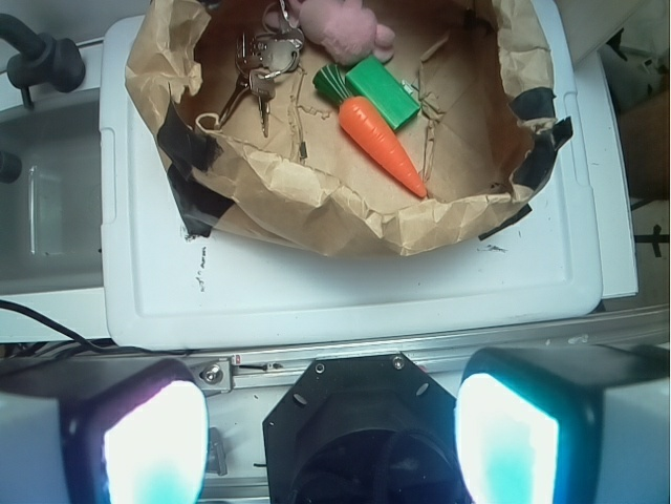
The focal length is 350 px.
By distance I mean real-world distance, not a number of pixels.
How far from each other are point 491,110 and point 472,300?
15.9 cm

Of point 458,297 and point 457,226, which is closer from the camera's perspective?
point 457,226

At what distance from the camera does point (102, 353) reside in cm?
28.2

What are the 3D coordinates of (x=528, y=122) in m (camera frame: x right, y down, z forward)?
(0.122, -0.078, 0.193)

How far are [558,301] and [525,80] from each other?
18.4cm

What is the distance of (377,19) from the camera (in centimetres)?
28.9

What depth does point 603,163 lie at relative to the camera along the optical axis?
0.932 ft

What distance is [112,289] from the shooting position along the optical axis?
0.281m

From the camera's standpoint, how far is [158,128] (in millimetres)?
184

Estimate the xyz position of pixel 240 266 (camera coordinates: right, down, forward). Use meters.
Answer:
(-0.064, 0.007, 0.283)

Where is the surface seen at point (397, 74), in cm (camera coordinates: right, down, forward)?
(6.8, -15.7, 29.1)

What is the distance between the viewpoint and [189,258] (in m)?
0.284

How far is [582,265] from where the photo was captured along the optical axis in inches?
11.01

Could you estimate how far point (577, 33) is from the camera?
0.275m

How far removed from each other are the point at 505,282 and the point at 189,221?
26.3cm

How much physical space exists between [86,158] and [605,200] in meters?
0.455

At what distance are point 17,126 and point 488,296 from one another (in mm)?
447

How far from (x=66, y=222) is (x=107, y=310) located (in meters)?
0.087

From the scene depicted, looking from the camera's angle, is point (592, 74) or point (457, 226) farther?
point (592, 74)

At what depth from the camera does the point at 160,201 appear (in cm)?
28.6
